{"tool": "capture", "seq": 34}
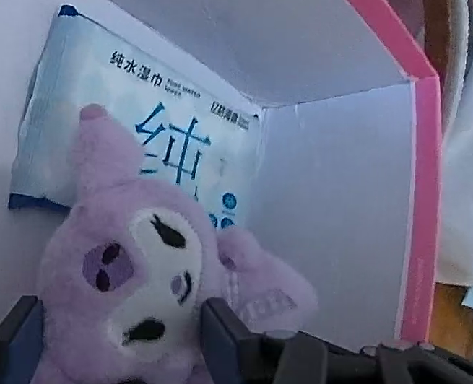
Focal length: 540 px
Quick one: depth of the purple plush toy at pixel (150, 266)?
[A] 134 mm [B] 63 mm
A
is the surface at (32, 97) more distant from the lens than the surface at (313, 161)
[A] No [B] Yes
A
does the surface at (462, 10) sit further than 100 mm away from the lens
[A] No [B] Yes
B
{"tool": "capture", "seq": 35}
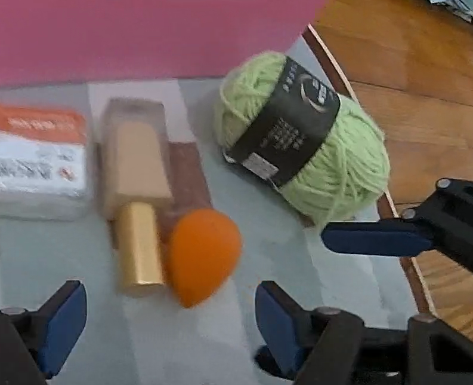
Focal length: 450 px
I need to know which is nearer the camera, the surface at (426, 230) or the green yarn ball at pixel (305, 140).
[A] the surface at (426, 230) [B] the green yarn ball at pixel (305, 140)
A
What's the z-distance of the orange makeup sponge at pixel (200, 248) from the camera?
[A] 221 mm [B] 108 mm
A
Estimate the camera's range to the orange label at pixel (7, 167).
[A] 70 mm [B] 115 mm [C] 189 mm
C
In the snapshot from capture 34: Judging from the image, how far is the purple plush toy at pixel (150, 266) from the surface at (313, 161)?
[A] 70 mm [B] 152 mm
B
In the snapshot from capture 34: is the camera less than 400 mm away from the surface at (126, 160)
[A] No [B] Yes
B
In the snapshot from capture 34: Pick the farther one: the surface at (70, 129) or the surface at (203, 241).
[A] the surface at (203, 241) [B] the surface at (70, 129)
B
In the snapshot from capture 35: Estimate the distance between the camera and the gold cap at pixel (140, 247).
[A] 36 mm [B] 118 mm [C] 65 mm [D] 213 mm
D
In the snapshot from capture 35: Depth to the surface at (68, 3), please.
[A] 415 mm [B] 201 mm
B
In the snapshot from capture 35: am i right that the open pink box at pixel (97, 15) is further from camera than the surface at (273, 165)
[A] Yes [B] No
B
